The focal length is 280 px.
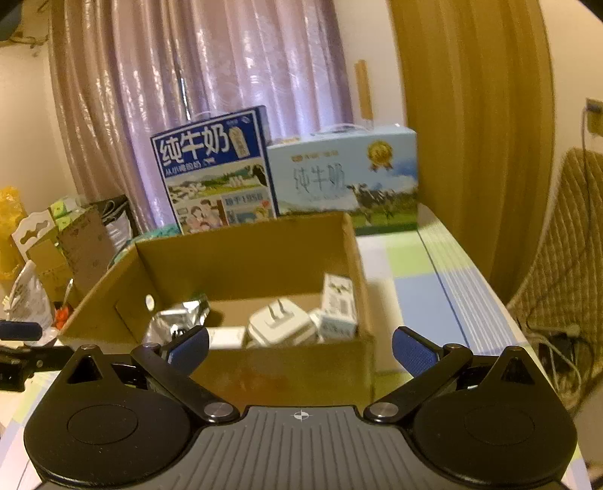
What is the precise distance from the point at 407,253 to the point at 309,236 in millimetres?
211

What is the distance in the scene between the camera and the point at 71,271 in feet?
3.011

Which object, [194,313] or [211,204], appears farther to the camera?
[211,204]

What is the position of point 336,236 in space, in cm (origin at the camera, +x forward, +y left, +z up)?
(37.3, -4.7, 3.2)

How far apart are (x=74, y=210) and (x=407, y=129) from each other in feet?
4.950

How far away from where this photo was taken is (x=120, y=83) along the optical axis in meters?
1.131

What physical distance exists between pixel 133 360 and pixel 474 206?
0.795 m

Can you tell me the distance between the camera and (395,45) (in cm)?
46.5

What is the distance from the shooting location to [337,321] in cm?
28.9

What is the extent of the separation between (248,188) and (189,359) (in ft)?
1.502

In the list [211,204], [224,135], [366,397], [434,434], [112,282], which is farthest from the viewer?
[211,204]

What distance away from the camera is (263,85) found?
1205mm

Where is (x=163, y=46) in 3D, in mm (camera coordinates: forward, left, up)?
(1048, 735, 1143)

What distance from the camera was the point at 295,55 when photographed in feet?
3.668

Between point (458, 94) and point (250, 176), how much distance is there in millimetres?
519

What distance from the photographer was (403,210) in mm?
519

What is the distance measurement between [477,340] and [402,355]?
10.27 inches

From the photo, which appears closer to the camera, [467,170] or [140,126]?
[467,170]

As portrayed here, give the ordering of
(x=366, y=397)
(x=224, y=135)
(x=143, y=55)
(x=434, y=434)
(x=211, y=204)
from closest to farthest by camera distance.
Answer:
(x=434, y=434) → (x=366, y=397) → (x=224, y=135) → (x=211, y=204) → (x=143, y=55)

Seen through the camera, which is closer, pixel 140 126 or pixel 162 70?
pixel 162 70

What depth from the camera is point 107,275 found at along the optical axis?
327mm

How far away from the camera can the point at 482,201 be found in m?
0.639

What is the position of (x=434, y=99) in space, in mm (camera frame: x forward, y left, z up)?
(515, -304, 368)
